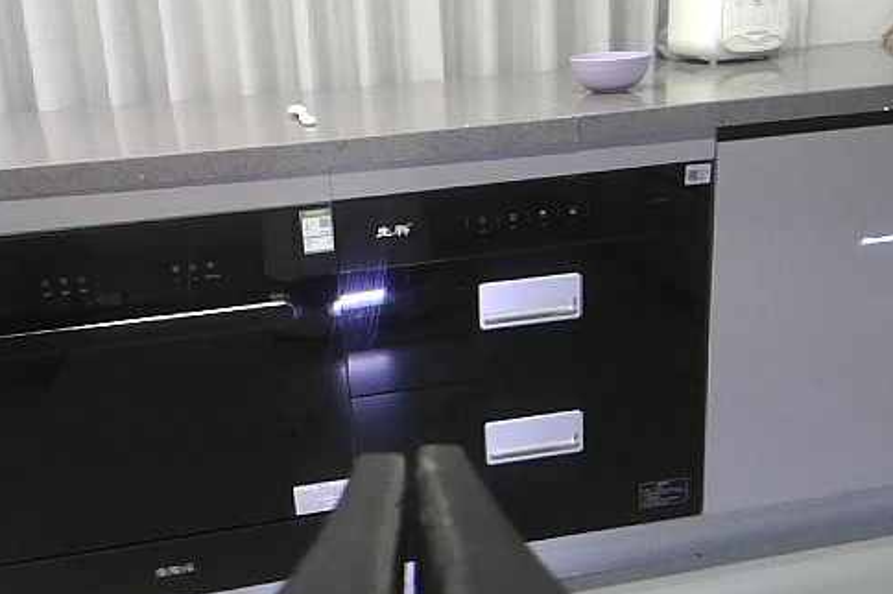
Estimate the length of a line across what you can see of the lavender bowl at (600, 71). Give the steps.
Physical size ≈ 11.2 cm
Opposite edges: (575, 73), (646, 70)
Size in the image = sqrt((646 - 575)^2 + (73 - 70)^2) = 71 px
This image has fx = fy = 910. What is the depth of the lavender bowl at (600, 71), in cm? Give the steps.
Distance from the camera = focal length * physical size / size in the image = 910 * 11.2 / 71 = 143.5 cm
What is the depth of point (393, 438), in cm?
142.1
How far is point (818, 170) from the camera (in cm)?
140.0
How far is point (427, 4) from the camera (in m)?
1.83
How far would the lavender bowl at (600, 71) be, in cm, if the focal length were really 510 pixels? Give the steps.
Distance from the camera = focal length * physical size / size in the image = 510 * 11.2 / 71 = 80.5 cm
